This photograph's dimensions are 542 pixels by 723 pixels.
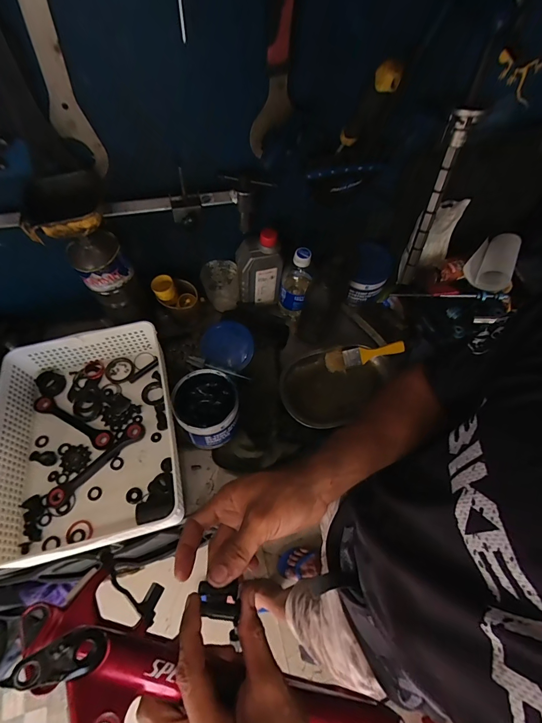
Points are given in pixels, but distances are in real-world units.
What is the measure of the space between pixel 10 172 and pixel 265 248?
0.359 meters

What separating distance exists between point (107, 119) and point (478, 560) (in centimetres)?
59.0

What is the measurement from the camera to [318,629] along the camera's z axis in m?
0.602

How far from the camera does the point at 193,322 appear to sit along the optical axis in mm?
706

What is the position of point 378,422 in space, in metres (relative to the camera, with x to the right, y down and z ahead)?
(0.122, 0.069, 0.390)

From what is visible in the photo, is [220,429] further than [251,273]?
No

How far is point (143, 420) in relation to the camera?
58.0cm

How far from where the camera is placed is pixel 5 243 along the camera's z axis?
1.705 ft

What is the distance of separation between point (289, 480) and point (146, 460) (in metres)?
0.313

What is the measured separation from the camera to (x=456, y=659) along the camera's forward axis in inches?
9.98

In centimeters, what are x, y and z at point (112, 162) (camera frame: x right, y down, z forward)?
(-21.6, -27.2, 46.9)

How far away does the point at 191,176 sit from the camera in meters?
0.492

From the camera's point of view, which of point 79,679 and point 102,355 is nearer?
point 79,679

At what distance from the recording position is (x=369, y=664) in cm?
49.2

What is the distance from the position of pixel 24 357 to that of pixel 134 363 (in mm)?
174

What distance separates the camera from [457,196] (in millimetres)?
614

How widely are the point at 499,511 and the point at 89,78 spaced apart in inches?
22.48

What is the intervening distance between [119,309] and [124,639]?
0.462m

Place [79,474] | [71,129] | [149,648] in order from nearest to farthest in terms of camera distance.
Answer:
[149,648]
[71,129]
[79,474]

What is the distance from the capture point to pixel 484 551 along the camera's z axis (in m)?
0.232

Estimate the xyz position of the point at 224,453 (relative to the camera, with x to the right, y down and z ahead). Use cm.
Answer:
(-7.7, 15.3, 57.2)

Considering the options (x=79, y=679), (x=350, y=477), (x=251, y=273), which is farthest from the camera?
(x=251, y=273)
